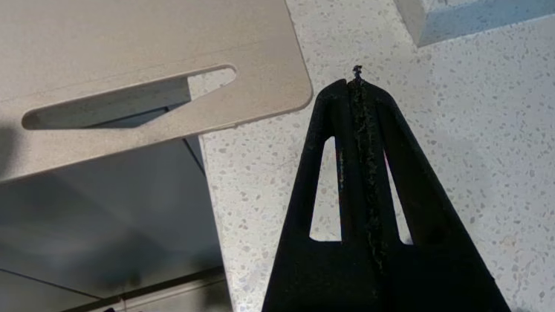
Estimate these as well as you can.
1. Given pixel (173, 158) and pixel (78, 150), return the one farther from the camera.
Pixel (173, 158) is further.
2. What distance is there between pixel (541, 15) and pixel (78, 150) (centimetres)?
My estimate is 34.6 cm.
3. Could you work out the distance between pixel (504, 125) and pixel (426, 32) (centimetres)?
Just about 8.3 cm.
